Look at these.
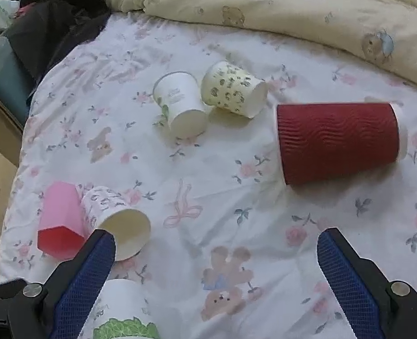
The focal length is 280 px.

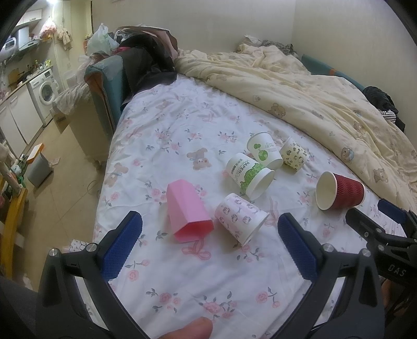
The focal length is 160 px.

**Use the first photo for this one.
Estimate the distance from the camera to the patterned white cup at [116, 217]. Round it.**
0.28 metres or so.

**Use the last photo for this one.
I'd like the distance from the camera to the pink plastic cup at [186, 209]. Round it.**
Depth: 0.23 metres.

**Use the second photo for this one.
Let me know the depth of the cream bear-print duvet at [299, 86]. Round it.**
Roughly 0.68 metres from the viewpoint.

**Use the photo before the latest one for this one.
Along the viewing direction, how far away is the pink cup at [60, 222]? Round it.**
Depth: 0.30 metres.

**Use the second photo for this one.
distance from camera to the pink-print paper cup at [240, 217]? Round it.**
It's roughly 0.23 metres from the lens.

